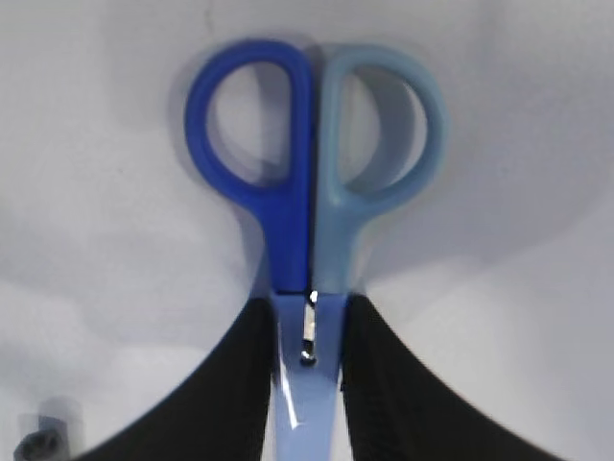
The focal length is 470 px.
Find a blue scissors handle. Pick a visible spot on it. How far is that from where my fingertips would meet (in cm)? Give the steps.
Where the fingertips would meet: at (304, 311), depth: about 12.1 cm
Blue scissors handle: at (280, 206), depth: about 10.1 cm
Forward = object depth - fingertip depth = 10.1 - 12.1 = -2.0 cm
Right of the fingertips: about -0.5 cm
Down from the fingertips: about -2.7 cm
Straight-line distance = sqrt(forward^2 + right^2 + down^2) = sqrt((-2.0)^2 + (-0.5)^2 + (-2.7)^2) = 3.4 cm
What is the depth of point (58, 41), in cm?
9.3
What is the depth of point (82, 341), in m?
0.121
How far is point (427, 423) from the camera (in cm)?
6.8
